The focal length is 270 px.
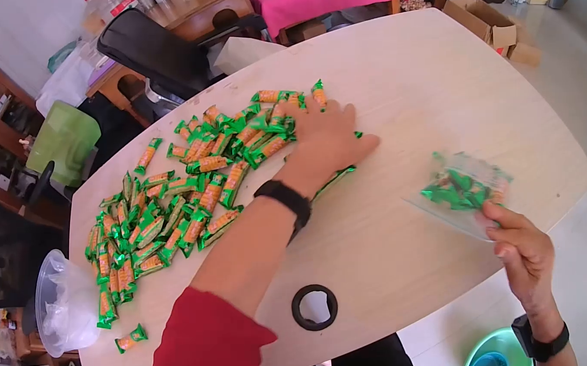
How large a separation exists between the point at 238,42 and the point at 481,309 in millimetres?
1281

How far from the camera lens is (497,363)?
59.3 centimetres

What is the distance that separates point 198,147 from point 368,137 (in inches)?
11.31

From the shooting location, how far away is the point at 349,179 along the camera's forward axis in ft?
1.219

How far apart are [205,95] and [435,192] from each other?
1.682 feet

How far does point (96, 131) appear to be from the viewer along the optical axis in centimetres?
126.5

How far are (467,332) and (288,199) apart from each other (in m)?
0.906

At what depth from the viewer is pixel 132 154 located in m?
0.575

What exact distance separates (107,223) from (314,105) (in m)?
0.465

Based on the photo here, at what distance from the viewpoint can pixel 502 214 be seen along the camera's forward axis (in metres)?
0.210

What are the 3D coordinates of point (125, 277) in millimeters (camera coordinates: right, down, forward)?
(-312, 161, 389)

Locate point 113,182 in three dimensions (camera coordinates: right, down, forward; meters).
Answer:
(-0.452, -0.017, 0.556)

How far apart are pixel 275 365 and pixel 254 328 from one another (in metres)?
0.140

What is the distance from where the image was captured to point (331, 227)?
347 millimetres

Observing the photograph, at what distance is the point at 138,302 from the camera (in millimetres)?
386

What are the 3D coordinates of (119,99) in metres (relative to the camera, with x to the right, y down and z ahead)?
(-0.810, -0.417, 1.003)

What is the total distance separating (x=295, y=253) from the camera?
1.126 feet

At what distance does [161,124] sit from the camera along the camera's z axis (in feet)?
1.893
